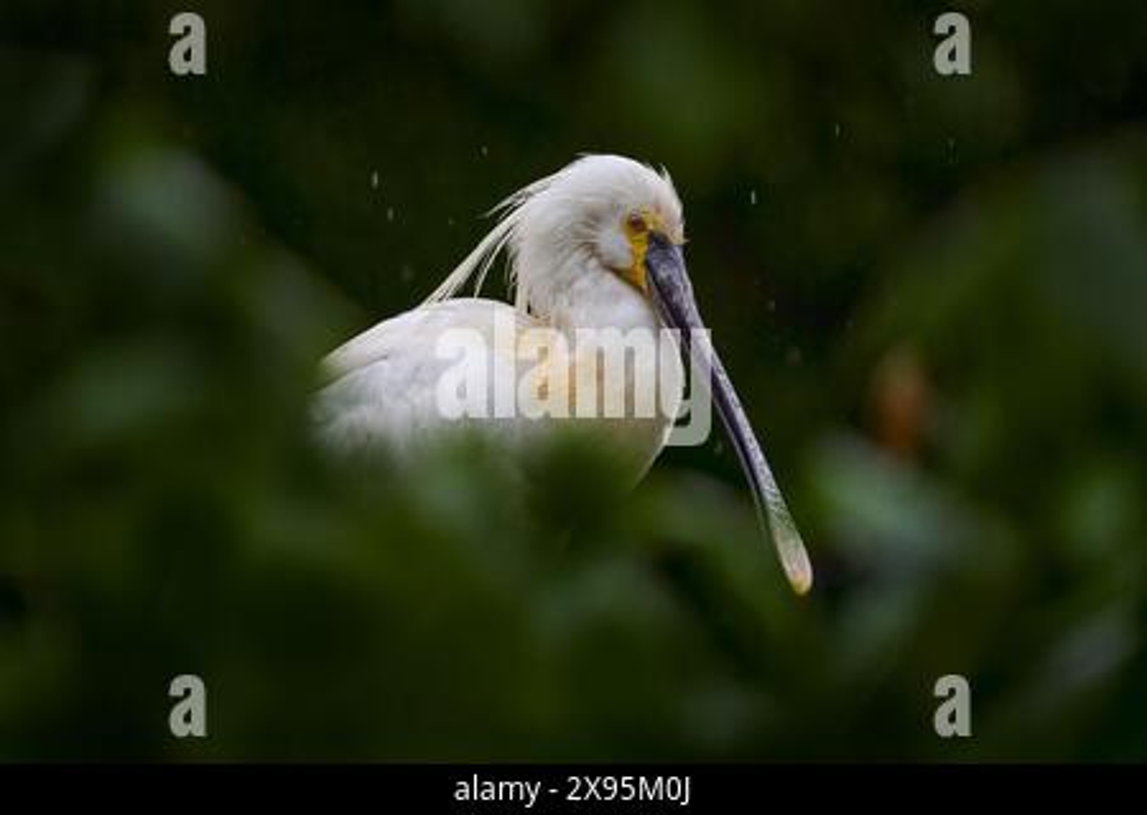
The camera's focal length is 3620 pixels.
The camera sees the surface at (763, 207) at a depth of two hundred twenty-one centimetres.
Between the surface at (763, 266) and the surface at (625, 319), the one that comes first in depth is the surface at (625, 319).
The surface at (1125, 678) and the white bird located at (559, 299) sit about eighty-nine centimetres from each other.
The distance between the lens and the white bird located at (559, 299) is one hundred eighty-nine centimetres.
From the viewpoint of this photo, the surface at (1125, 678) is one hundred two centimetres away.
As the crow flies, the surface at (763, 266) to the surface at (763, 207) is eleven centimetres.
